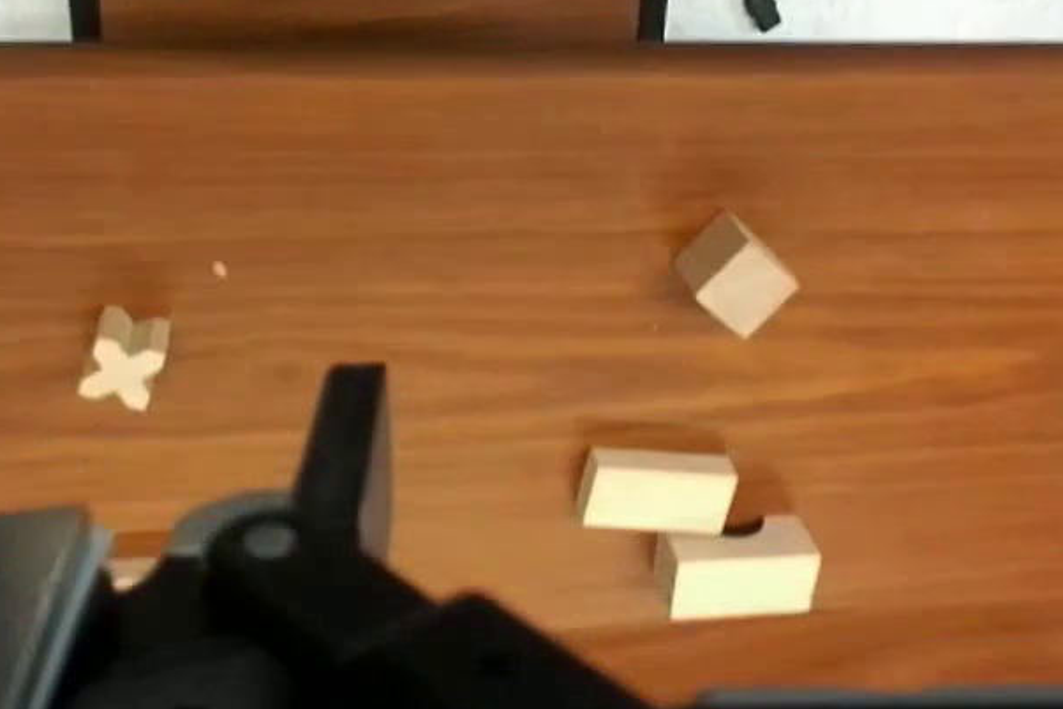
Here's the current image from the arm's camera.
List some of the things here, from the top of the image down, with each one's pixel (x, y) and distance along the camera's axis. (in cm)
- wooden cube: [728, 270]; 47.2 cm
- wooden x-shaped block: [126, 353]; 45.0 cm
- rectangular wooden block: [644, 491]; 52.4 cm
- rectangular wooden block: [774, 570]; 54.1 cm

